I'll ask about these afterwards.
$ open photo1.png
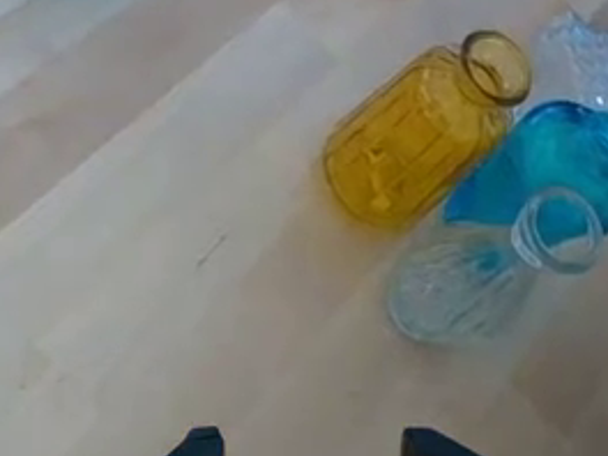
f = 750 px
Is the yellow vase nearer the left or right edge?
right
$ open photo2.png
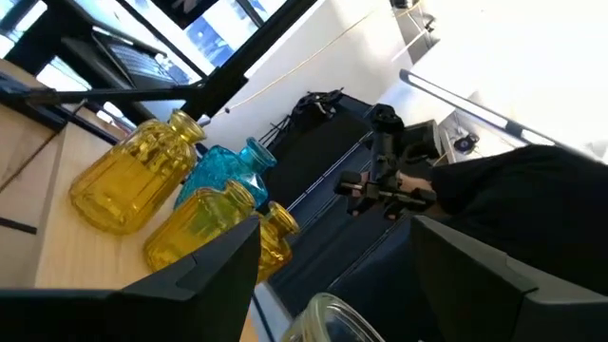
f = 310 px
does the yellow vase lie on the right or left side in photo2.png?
left
